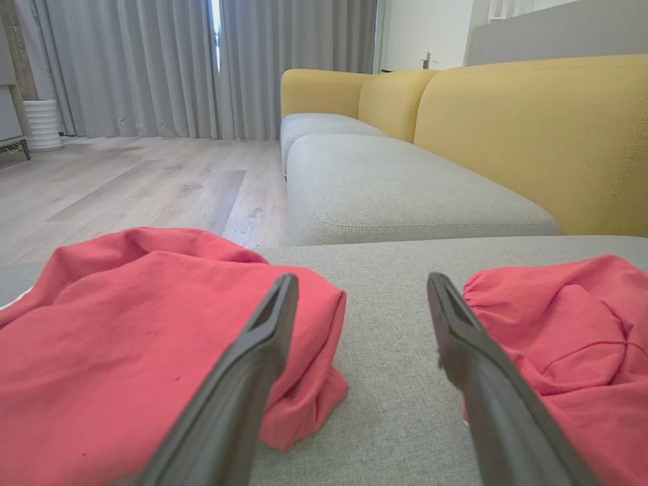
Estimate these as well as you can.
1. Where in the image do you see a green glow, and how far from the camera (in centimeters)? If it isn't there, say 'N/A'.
N/A
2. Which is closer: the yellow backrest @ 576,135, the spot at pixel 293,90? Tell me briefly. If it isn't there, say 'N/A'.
Looks like the yellow backrest @ 576,135.
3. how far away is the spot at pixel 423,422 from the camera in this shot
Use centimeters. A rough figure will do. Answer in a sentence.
It's 18cm away.
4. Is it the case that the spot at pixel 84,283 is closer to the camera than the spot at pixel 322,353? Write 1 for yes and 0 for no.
0
